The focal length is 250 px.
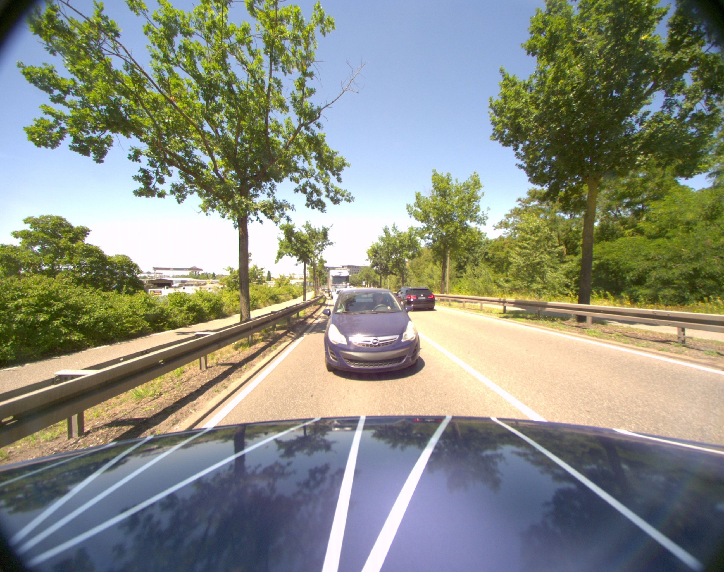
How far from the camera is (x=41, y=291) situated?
558 cm

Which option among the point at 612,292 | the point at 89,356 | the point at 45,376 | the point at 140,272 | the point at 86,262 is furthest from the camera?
the point at 612,292

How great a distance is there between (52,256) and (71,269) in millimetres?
866

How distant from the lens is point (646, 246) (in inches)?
553

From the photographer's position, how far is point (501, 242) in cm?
3229

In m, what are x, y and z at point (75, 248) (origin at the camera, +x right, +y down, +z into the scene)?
(-12.16, -1.72, 10.75)

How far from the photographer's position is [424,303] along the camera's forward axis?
505 inches

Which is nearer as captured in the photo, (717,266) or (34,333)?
(34,333)

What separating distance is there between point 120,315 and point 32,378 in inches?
103

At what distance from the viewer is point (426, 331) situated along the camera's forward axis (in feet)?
29.1

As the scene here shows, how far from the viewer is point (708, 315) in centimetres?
977

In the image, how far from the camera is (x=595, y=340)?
20.4 feet

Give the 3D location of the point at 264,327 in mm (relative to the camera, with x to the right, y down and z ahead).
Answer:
(-2485, 957, 6367)

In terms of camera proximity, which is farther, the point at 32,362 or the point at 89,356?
the point at 89,356

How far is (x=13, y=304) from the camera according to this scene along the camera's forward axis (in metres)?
5.13

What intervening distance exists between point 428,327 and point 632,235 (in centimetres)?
1873

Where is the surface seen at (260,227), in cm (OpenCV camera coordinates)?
(-285, -171, 705)

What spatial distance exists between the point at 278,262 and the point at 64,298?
11464 millimetres

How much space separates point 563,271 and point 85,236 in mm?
31371

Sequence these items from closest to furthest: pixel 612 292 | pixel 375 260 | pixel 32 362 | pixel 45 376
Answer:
pixel 45 376 → pixel 32 362 → pixel 612 292 → pixel 375 260

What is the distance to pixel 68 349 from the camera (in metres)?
5.58

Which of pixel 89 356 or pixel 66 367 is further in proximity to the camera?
pixel 89 356

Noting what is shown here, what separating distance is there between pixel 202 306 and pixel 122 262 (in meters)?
6.09
